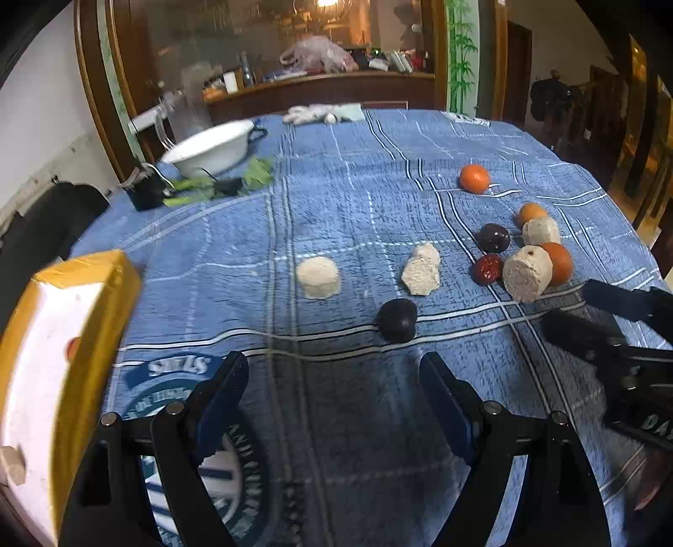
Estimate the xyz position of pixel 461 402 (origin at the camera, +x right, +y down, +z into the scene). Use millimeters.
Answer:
(43, 39, 73)

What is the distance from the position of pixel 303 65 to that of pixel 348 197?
0.842m

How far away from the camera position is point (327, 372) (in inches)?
5.34

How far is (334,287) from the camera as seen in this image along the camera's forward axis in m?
0.165

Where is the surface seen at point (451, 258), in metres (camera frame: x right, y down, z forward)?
(0.089, -0.019, 0.182)

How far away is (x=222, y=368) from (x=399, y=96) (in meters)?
0.931

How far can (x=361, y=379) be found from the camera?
13.1 centimetres

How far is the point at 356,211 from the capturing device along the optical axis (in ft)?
0.728

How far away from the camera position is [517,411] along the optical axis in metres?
0.104

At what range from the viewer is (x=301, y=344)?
0.148 metres

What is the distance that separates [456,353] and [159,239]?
0.966 feet

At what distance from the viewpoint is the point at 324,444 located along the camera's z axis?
11.0 centimetres

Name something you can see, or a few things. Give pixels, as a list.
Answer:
- red fruit (72, 347)
- yellow-rimmed tray (91, 294)

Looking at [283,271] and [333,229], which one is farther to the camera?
[333,229]

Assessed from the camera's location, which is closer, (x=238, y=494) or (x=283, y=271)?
(x=238, y=494)

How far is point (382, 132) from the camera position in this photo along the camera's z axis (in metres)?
0.377

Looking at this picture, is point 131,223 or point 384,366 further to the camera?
point 131,223

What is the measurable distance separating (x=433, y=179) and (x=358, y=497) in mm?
291
